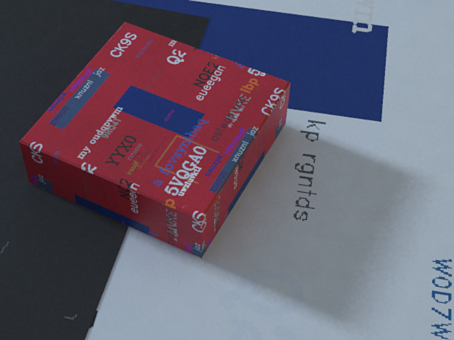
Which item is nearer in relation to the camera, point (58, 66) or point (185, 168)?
point (185, 168)

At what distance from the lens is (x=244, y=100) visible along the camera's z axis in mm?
352

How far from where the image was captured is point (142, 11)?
1.401 ft

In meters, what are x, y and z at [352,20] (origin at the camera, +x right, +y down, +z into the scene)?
(0.064, -0.076, 0.427)

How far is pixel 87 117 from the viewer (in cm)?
34.4

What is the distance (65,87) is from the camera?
0.392 m

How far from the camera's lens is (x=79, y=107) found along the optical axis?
1.138ft

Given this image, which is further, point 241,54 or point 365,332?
point 241,54

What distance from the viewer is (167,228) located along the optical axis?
0.330m

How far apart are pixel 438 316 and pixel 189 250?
99 mm

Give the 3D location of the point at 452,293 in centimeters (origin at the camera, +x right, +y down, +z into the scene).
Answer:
(8.8, 4.8, 32.8)

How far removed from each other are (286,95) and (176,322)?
0.110m

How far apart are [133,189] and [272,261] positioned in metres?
0.063

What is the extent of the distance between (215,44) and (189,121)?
0.269ft

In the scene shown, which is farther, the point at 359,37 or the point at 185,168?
the point at 359,37

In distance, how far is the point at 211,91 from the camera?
0.355 meters

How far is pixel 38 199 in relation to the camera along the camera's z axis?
0.351 m
